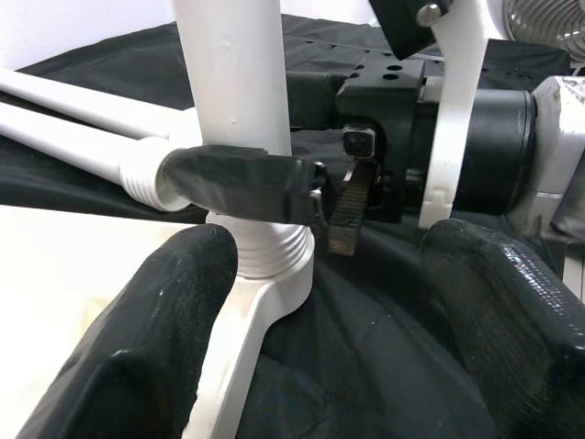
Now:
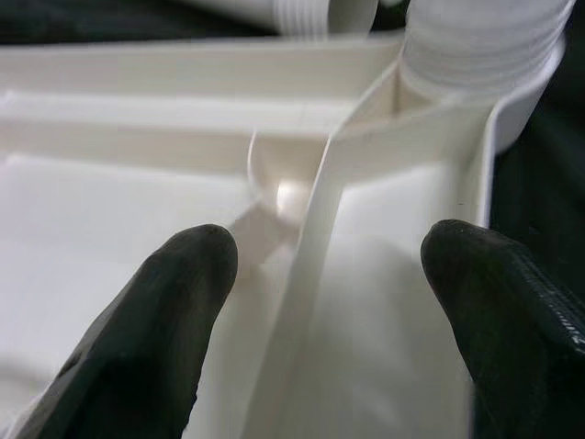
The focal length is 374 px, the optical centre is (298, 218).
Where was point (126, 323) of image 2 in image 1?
on the gripper
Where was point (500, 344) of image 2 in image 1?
on the gripper
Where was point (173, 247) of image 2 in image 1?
on the gripper
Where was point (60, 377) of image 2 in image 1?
on the gripper
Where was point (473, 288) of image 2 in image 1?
on the gripper
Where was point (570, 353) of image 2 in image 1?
on the gripper
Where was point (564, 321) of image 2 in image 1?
on the gripper
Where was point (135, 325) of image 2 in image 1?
on the gripper
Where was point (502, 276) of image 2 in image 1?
on the gripper
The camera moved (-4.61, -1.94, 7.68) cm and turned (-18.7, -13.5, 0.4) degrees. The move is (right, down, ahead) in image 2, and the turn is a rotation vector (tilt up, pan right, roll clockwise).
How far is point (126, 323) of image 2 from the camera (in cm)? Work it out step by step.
Match in image 1: it moves with the camera, so can't triangulate
Estimated depth ~ 5.8 cm
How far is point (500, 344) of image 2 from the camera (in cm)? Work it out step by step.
Match in image 1: it moves with the camera, so can't triangulate
Estimated depth ~ 6.7 cm
